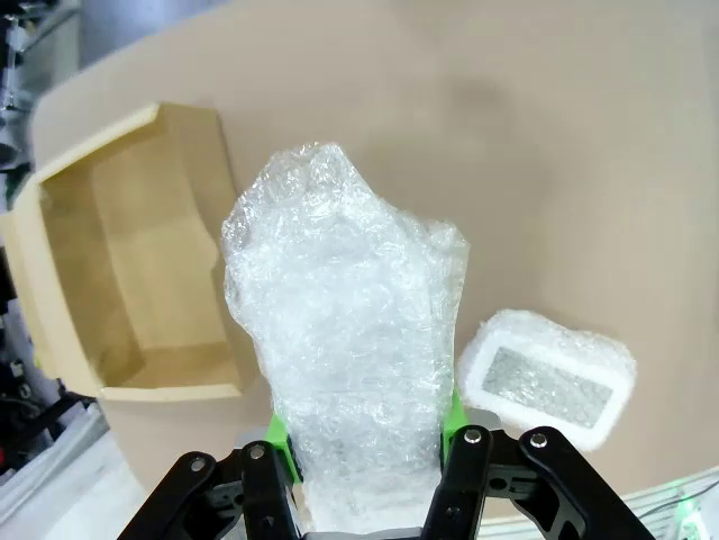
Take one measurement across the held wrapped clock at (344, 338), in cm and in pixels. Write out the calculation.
True size ≈ 5.9 cm
Endpoints: (242, 326), (453, 352)
Apparent size = √((453 - 242)² + (352 - 326)²) = 213 px
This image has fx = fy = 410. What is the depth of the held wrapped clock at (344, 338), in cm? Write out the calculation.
Depth = focal length × true size / apparent size = 410 × 5.9 / 213 = 11.4 cm
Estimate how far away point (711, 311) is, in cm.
31.1
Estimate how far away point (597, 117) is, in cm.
29.2
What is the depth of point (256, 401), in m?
0.422
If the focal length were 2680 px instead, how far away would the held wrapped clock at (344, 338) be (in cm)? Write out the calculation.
Depth = focal length × true size / apparent size = 2680 × 5.9 / 213 = 74.2 cm
